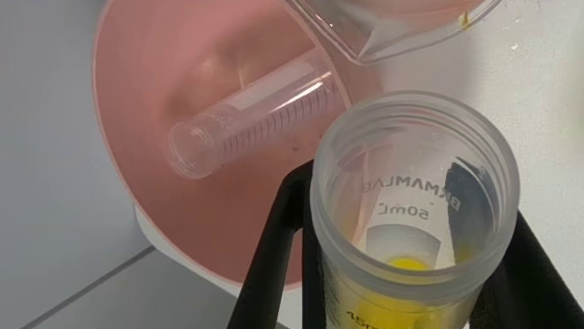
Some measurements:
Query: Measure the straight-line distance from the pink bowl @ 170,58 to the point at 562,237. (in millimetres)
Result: 213 millimetres
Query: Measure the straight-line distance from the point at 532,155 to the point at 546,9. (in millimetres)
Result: 64 millimetres
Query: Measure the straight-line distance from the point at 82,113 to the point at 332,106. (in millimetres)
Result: 172 millimetres
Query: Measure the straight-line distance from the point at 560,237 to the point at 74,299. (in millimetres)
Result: 335 millimetres
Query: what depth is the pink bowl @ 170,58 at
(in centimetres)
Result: 29.4 centimetres
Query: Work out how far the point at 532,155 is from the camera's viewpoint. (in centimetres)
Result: 24.4 centimetres
